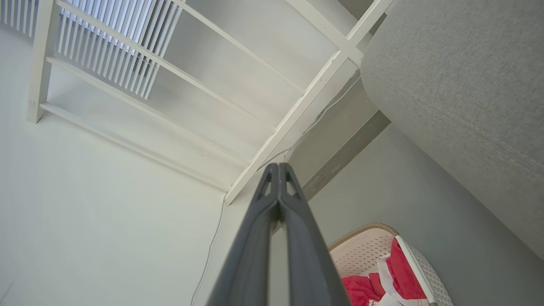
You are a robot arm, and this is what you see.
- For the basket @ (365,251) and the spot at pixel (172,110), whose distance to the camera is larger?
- the spot at pixel (172,110)
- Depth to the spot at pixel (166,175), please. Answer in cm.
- about 94.2 cm
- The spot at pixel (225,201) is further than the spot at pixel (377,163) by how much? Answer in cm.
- about 37.6 cm
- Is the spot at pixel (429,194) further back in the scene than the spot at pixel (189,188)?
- nope
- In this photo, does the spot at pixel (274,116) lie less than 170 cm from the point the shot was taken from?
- yep
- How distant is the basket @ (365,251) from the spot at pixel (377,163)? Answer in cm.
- about 30.2 cm
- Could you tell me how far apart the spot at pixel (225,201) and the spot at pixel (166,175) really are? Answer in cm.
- about 30.3 cm
